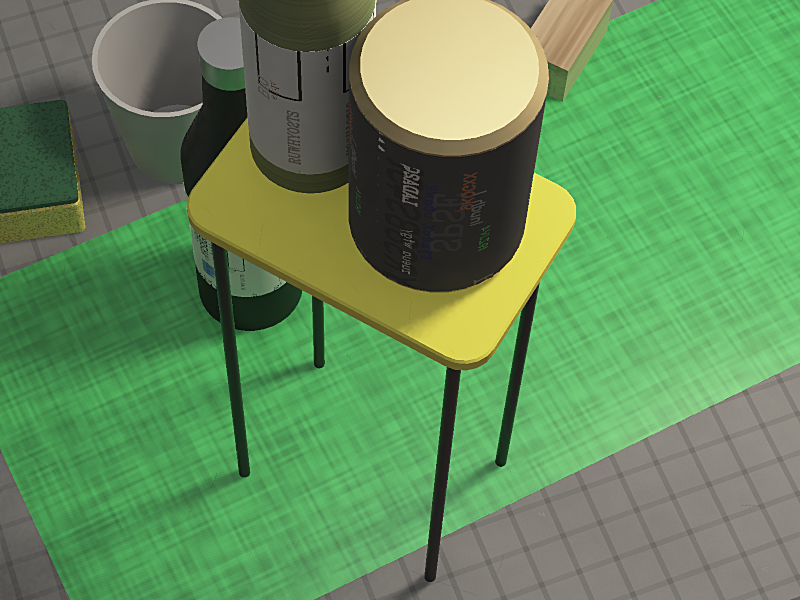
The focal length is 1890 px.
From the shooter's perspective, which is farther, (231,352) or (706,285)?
(706,285)

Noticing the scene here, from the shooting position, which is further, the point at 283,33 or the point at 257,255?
the point at 257,255

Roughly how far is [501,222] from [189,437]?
1.163 ft

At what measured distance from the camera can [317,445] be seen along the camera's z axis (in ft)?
3.40

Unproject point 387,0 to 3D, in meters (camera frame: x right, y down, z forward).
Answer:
(-0.008, -0.188, 1.186)

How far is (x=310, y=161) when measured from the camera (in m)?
0.77

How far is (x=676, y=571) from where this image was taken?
1007 mm

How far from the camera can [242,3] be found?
70.8 cm

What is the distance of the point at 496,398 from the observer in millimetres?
1054

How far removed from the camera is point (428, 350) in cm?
76.3

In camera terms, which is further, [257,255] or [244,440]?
[244,440]

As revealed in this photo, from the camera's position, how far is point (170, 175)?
1.10 meters

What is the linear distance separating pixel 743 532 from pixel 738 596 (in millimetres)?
37

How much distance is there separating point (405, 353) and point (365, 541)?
0.12 m

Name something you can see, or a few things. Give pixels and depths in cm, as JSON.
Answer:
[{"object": "cup", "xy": [153, 79], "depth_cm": 111.6}]

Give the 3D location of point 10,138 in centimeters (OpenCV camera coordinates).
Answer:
(-22.3, -9.3, 108.3)

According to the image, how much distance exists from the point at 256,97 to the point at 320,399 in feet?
1.08

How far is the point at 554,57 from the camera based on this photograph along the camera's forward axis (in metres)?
1.13
